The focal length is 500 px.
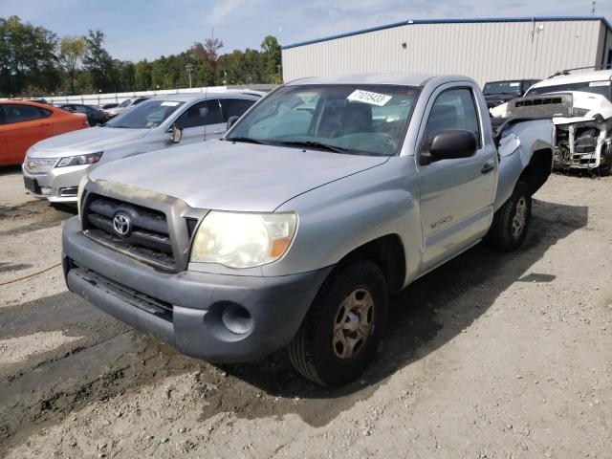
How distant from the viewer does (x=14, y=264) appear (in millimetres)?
5125

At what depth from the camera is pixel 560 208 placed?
23.8 ft

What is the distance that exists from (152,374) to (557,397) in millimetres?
2427

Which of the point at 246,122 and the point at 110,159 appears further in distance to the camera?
the point at 110,159

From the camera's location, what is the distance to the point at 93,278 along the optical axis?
9.72 feet

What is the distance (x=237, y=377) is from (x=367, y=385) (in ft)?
2.63

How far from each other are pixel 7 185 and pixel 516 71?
25.1m

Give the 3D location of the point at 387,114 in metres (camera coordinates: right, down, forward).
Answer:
(0.56, -0.79, 3.42)

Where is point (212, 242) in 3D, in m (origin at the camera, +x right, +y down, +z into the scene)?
(-0.45, 0.06, 2.41)

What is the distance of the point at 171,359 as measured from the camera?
3.30 metres

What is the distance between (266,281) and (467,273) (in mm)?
3044

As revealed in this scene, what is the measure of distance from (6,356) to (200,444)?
170cm

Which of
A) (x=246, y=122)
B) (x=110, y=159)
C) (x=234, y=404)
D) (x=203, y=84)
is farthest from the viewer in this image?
(x=203, y=84)

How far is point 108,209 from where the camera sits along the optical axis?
2895 mm

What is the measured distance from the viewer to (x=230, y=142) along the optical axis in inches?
150

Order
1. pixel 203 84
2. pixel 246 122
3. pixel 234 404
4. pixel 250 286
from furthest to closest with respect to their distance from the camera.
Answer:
pixel 203 84, pixel 246 122, pixel 234 404, pixel 250 286

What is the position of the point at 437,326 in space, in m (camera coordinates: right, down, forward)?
(0.99, 0.73, 3.75)

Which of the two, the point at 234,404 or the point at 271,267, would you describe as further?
the point at 234,404

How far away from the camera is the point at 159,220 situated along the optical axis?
2584 millimetres

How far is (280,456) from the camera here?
7.98 feet

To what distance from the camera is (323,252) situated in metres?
2.48

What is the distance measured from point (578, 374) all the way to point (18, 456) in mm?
3181

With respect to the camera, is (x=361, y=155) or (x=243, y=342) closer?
(x=243, y=342)
